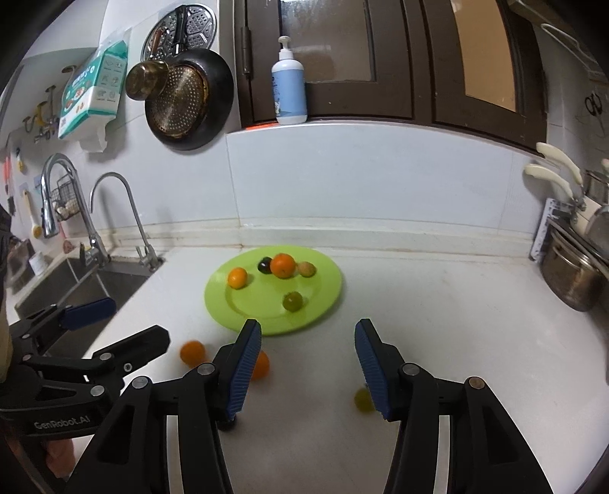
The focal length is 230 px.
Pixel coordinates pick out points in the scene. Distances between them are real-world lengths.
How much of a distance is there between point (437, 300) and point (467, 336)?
8.1 centimetres

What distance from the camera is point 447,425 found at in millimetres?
165

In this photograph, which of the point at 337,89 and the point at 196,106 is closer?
the point at 196,106

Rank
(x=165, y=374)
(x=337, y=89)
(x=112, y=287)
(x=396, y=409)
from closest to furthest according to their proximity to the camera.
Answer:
(x=396, y=409), (x=165, y=374), (x=337, y=89), (x=112, y=287)

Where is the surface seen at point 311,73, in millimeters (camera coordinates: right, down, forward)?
(7, -387, 370)

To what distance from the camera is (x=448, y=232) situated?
41.7cm

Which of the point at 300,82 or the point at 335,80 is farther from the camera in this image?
the point at 335,80

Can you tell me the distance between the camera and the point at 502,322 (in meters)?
0.262

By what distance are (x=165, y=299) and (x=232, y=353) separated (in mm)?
361

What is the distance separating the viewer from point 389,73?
330mm

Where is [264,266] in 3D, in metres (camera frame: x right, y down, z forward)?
(-0.073, 0.009, 0.395)

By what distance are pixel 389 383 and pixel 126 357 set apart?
0.124 meters

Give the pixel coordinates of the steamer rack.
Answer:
(198,28)

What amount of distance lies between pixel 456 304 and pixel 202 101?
21.69 inches

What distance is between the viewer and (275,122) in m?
0.418

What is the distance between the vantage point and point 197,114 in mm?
333

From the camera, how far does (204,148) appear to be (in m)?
0.408

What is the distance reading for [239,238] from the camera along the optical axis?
0.500 meters

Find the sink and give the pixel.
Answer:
(76, 277)
